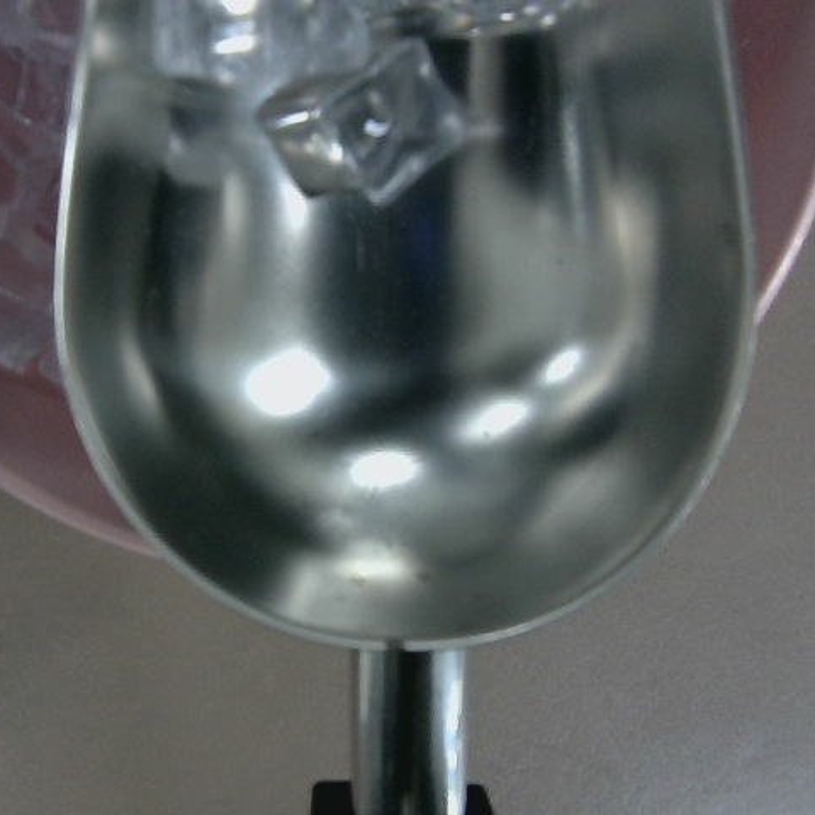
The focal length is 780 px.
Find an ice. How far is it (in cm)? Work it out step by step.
Pixel: (367, 131)
Edges: (291, 171), (443, 86)
Size in pixels = √((443 − 291)² + (171 − 86)²) = 174 px
Real size ≈ 3.2 cm
Distance = focal length × real size ÷ size in pixels = 780 × 3.2 ÷ 174 = 14.3 cm
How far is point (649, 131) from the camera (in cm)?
13.4
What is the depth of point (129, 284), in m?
0.130
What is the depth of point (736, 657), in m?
0.289
